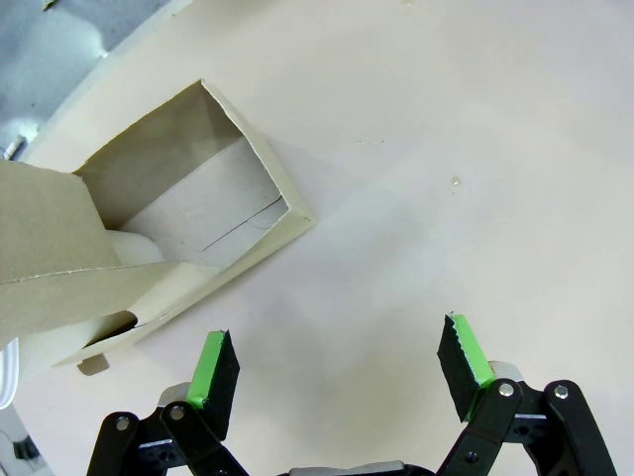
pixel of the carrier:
(150, 158)
